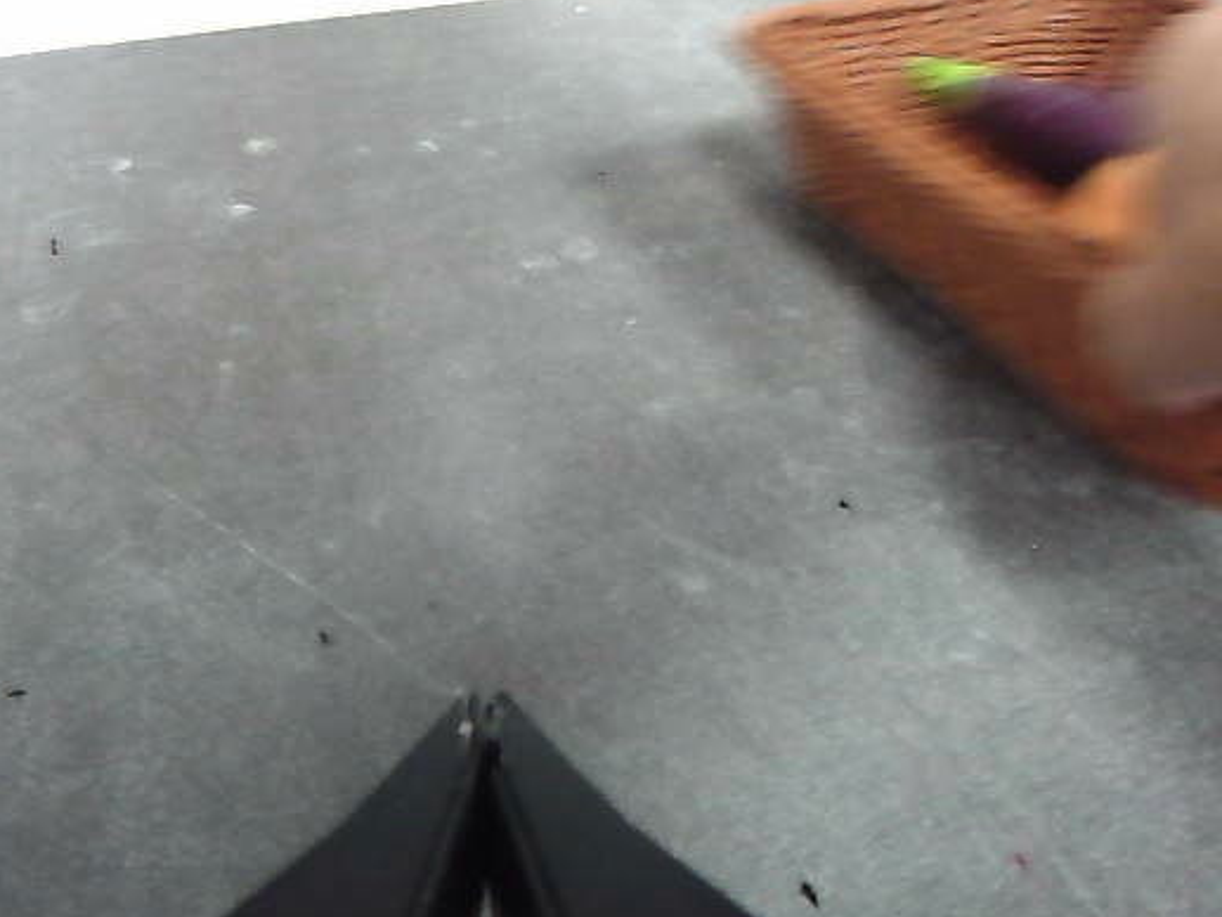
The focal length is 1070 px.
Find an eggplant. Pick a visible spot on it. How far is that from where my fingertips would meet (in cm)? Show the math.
Where the fingertips would meet: at (483, 729), depth ≈ 13.3 cm
Eggplant: at (1057, 131), depth ≈ 36.5 cm
Ahead = object depth - fingertip depth = 36.5 - 13.3 = 23.2 cm
Right of the fingertips ≈ 19.4 cm
Down from the fingertips ≈ -15.6 cm
Straight-line distance = √(ahead² + right² + down²) = √(23.2² + 19.4² + (-15.6)²) = 34.0 cm
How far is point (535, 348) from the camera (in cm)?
36.8
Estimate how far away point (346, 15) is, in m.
0.695
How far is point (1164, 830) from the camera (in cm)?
21.5
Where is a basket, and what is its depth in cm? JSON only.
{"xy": [967, 225], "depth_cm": 32.2}
